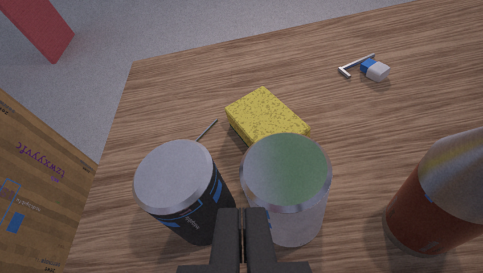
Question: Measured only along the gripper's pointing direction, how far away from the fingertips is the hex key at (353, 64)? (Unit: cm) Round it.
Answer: 28 centimeters.

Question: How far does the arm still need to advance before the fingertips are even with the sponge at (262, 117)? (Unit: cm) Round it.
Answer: 18 centimeters.

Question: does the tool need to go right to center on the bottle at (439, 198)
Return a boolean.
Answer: True

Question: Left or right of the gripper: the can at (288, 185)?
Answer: Right.

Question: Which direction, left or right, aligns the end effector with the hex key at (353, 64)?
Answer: Right.

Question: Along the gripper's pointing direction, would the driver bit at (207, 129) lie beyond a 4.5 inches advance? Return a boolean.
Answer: True

